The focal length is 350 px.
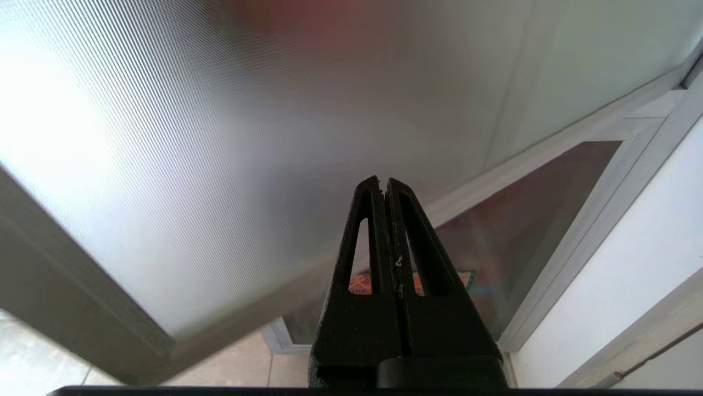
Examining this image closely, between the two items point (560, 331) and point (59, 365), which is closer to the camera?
point (560, 331)

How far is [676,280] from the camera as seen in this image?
0.48 metres

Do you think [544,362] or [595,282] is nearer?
[595,282]

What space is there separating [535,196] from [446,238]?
15.9cm

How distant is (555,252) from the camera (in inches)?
24.92

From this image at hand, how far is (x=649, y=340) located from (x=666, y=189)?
234mm

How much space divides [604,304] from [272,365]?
958mm

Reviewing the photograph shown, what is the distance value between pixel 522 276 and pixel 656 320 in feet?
0.70

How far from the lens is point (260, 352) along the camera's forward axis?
1.19 meters

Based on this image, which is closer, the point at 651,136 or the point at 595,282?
the point at 651,136

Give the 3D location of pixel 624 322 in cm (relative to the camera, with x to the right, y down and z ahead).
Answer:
(44.1, 20.2, 57.6)

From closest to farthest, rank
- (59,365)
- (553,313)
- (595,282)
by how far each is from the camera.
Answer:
(595,282) < (553,313) < (59,365)

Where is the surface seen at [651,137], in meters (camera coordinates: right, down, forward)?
(0.379, -0.077, 0.451)

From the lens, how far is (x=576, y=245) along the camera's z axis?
612 millimetres

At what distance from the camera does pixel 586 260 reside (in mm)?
646

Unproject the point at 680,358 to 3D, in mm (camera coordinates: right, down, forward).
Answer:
(460, 227, 501)

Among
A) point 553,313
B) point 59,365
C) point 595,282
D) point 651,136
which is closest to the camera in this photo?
point 651,136

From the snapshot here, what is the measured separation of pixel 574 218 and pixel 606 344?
24.7cm

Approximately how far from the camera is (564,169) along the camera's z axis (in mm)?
498

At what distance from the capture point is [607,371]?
2.061 ft

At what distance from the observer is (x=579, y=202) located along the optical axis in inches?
21.30

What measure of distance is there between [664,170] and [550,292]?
0.34 meters

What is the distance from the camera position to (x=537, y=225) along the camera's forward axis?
58.4 centimetres
